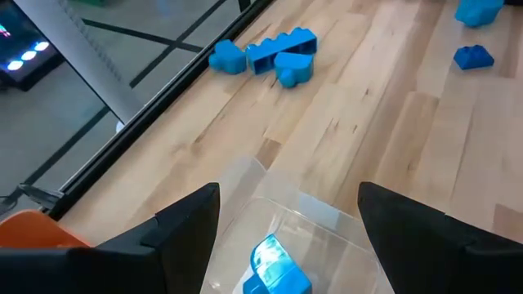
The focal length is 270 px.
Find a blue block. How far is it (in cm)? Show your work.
Location: (298, 42)
Edge pixels: (247, 61), (316, 36)
Size in the image = sqrt((316 - 247)**2 + (61 - 36)**2) = 73 px
Actual size ~ 13.1 cm
Distance from the camera = focal length * actual size / size in the image = 270 * 13.1 / 73 = 48.5 cm
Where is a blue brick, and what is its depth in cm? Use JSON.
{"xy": [482, 16], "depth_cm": 46.7}
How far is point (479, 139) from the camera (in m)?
0.351
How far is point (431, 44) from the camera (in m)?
0.469
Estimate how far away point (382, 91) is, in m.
0.422
